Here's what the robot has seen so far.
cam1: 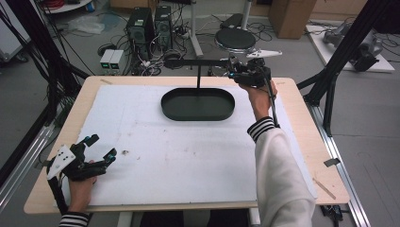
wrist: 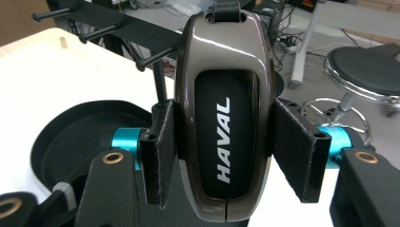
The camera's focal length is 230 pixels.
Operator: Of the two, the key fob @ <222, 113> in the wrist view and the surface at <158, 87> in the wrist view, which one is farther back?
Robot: The surface at <158, 87> in the wrist view
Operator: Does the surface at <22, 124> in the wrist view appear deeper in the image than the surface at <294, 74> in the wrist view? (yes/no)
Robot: No
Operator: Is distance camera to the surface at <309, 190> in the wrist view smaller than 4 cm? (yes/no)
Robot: No
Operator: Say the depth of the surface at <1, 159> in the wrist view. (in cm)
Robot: 30.7 cm
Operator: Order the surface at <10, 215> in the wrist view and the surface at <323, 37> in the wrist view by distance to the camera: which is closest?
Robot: The surface at <10, 215> in the wrist view
